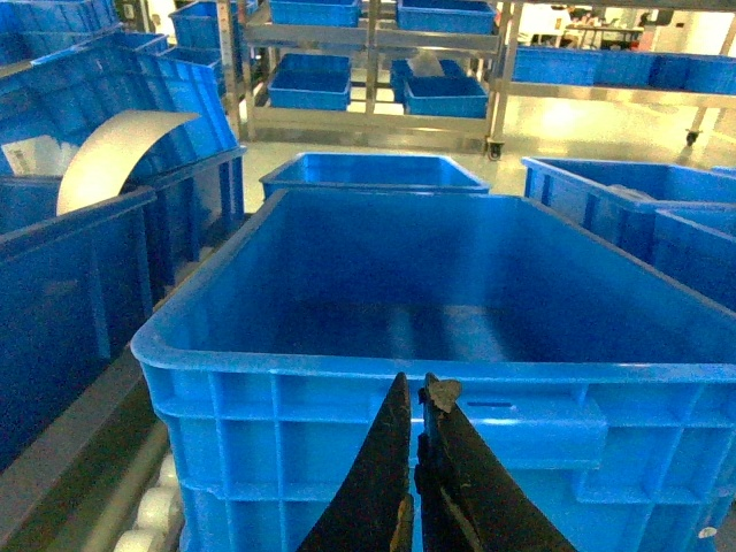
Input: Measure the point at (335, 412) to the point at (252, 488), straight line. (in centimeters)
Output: I'd say 6.2 centimeters.
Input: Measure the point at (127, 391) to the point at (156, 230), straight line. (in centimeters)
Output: I'd say 26.3 centimeters.
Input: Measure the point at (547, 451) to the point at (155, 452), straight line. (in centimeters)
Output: I'd say 33.7 centimeters.
